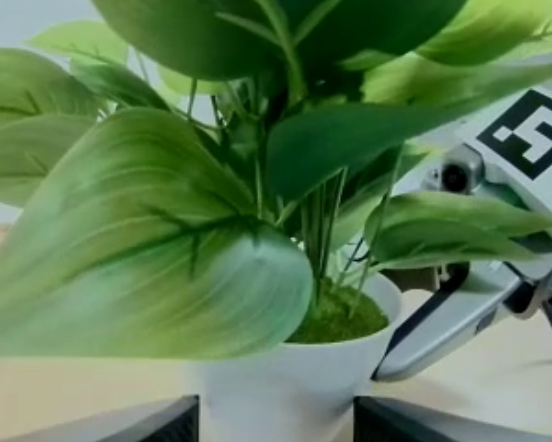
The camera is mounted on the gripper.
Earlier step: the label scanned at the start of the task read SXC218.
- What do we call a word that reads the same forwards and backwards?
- It's called a palindrome, like the word 'level'.
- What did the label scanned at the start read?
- SXC218
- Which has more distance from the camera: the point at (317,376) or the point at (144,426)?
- The point at (317,376), it's more distant.
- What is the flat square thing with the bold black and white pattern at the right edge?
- It looks like a printed visual marker, the kind cameras use for tracking.
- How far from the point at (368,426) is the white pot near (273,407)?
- It's about 3.5cm.
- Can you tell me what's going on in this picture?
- A leafy green plant in a white container stands on a pale surface between the gripper's fingers, with grey and white robotic equipment behind it on the right.
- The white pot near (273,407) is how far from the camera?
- That's 8.5cm.
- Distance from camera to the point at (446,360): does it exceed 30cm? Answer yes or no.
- No
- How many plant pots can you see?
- Just one.
